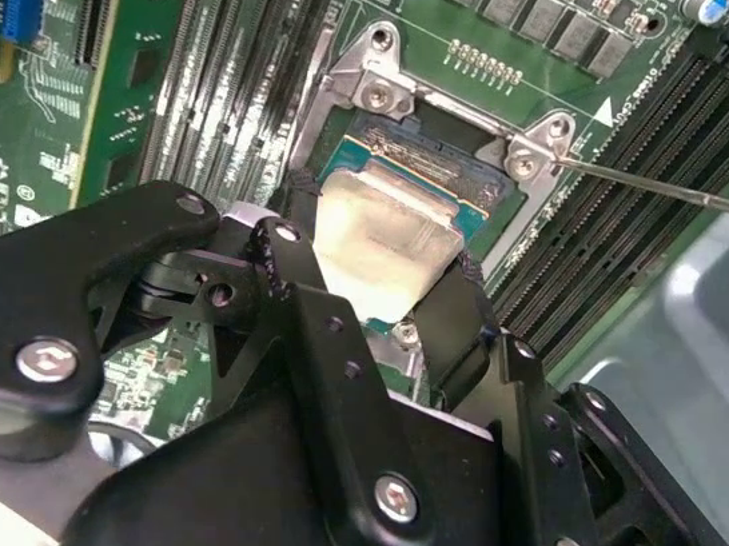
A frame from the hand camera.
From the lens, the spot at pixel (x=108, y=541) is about 4.9 centimetres away.
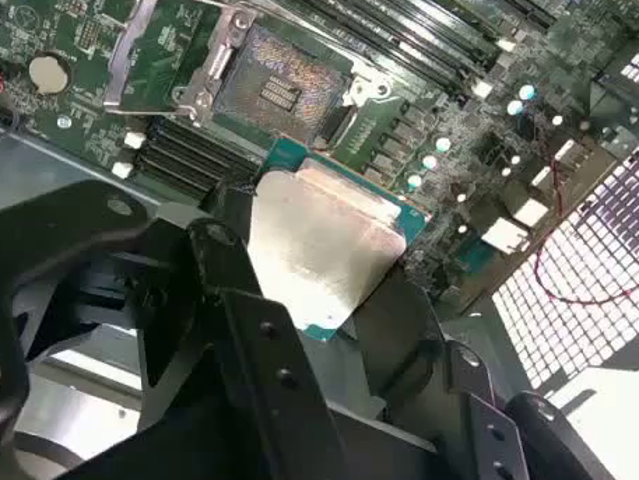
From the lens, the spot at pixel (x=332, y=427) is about 7.2 centimetres away.
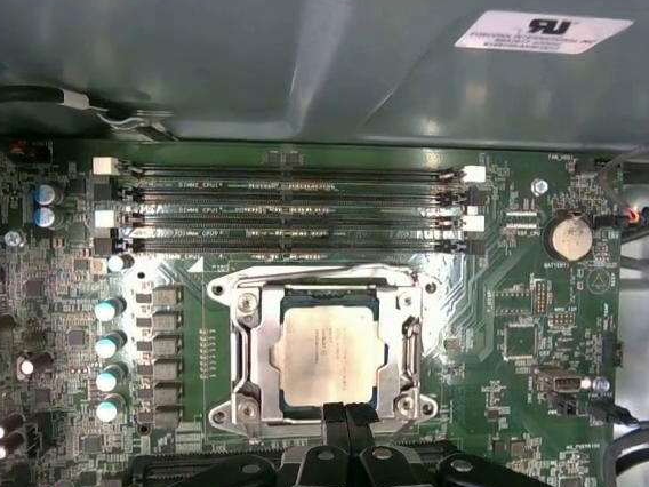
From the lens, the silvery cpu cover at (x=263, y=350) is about 19.0 centimetres away.
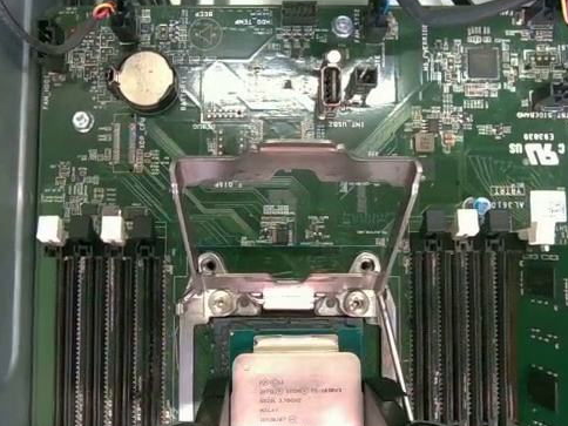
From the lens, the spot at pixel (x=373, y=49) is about 17.3 centimetres away.
